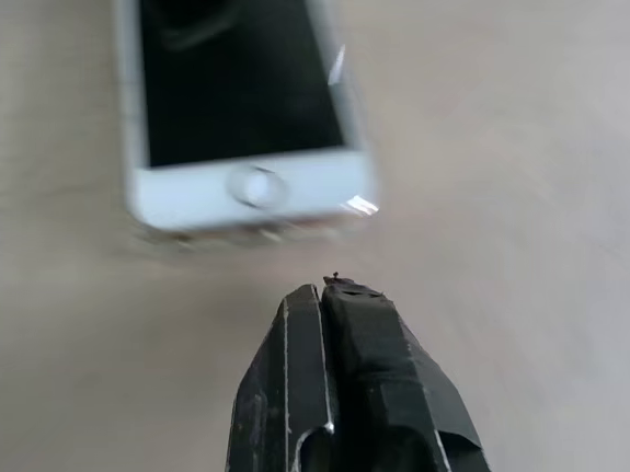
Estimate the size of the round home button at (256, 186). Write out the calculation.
Physical size ~ 1.3 cm
Endpoints: (230, 179), (284, 195)
Size in pixels = sqrt((284 - 230)**2 + (195 - 179)**2) = 56 px
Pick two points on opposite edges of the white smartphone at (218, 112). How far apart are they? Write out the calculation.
Physical size ~ 6.1 cm
Endpoints: (121, 118), (354, 104)
Size in pixels = sqrt((354 - 121)**2 + (118 - 104)**2) = 233 px
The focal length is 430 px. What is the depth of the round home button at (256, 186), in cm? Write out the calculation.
Depth = focal length * physical size / size in pixels = 430 * 1.3 / 56 = 10.0 cm
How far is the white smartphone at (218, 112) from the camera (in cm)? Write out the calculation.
Depth = focal length * physical size / size in pixels = 430 * 6.1 / 233 = 11.3 cm
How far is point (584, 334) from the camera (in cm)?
12.0
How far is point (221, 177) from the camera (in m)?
0.104
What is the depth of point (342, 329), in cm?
7.1
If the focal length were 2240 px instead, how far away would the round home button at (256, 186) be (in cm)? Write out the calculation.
Depth = focal length * physical size / size in pixels = 2240 * 1.3 / 56 = 52.0 cm
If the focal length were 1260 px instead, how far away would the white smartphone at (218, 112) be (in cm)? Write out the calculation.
Depth = focal length * physical size / size in pixels = 1260 * 6.1 / 233 = 33.0 cm
